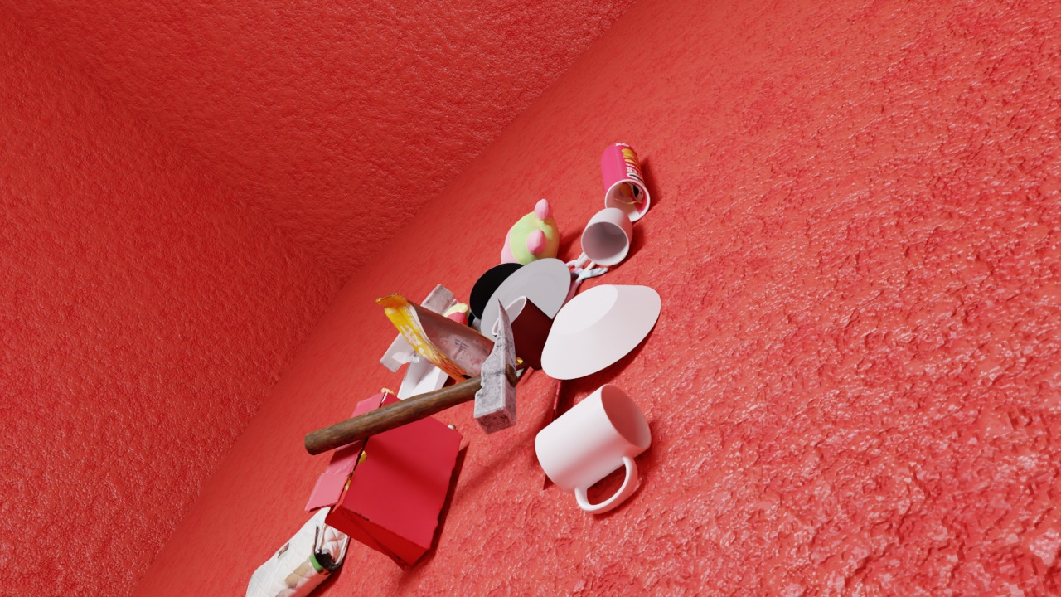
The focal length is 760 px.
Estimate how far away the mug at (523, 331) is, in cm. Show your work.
Edge pixels: (483, 316), (541, 366)
Physical span across the line of sight ≈ 11.1 cm
Span in pixels = √((541 − 483)² + (366 − 316)²) = 77 px
Depth = focal length × physical span ÷ span in pixels = 760 × 11.1 ÷ 77 = 109.6 cm
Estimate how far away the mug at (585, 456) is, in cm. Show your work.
Edge pixels: (551, 480), (643, 414)
Physical span across the line of sight ≈ 11.1 cm
Span in pixels = √((643 − 551)² + (480 − 414)²) = 113 px
Depth = focal length × physical span ÷ span in pixels = 760 × 11.1 ÷ 113 = 74.7 cm
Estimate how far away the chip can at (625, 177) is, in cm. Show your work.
Edge pixels: (624, 143), (631, 221)
Physical span across the line of sight ≈ 13.2 cm
Span in pixels = √((631 − 624)² + (221 − 143)²) = 78 px
Depth = focal length × physical span ÷ span in pixels = 760 × 13.2 ÷ 78 = 128.6 cm
